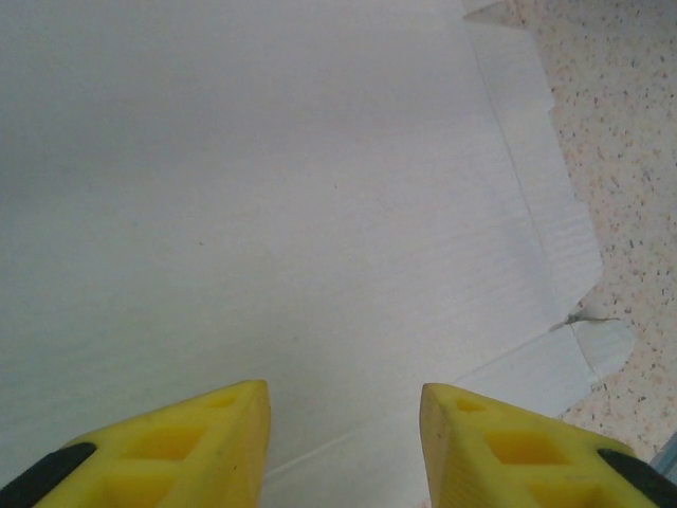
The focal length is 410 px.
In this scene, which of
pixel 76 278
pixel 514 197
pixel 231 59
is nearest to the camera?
pixel 76 278

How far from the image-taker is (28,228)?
0.321 ft

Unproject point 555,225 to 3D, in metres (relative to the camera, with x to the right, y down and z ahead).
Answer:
(0.090, -0.011, 0.170)

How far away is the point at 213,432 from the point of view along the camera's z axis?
0.067 metres

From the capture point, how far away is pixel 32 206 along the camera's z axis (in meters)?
0.099

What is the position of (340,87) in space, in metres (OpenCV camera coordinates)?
(0.001, -0.056, 0.139)

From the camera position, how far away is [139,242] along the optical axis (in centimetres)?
10.7

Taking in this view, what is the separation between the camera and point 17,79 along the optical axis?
0.102 meters

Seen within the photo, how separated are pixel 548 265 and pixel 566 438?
113 millimetres

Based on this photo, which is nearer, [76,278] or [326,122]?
[76,278]

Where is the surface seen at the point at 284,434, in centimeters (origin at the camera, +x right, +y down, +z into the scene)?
(-1.5, 5.0, 11.3)

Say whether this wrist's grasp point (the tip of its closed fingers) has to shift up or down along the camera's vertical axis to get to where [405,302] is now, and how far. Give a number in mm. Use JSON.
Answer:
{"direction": "up", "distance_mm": 18}

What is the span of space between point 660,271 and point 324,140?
0.174 meters

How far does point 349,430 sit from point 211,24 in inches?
5.08

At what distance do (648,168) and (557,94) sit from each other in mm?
66

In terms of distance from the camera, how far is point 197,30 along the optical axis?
123 millimetres

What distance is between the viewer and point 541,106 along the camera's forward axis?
17.9 cm

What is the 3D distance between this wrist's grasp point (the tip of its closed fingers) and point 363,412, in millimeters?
34

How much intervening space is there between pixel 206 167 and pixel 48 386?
0.219 feet

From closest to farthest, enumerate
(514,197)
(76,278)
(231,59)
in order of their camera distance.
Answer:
(76,278), (231,59), (514,197)

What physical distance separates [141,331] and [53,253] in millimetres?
28

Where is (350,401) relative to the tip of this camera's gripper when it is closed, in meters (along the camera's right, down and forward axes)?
(0.002, 0.010, 0.029)

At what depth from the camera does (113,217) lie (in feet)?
0.346

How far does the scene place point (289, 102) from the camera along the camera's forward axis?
0.131 m

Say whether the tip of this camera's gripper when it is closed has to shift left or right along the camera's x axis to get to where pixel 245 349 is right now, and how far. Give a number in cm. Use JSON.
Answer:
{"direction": "left", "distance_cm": 2.7}

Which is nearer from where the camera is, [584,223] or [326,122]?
[326,122]

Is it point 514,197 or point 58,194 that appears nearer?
point 58,194
